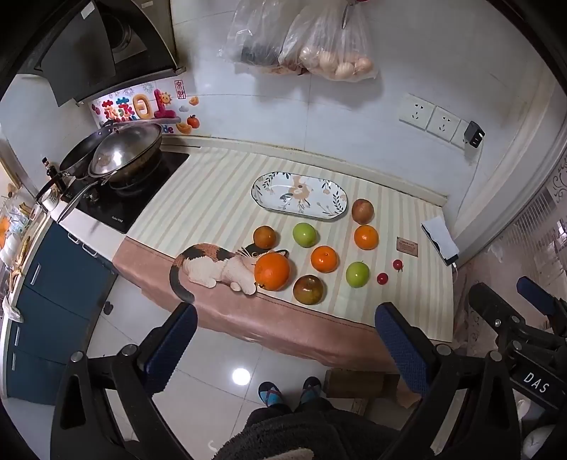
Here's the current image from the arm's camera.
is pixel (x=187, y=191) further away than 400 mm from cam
Yep.

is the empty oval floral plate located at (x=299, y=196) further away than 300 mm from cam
Yep.

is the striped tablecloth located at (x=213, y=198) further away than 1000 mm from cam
Nope.

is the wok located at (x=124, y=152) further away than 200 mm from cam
Yep.

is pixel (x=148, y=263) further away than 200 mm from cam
Yep.

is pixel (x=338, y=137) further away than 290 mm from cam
Yep.

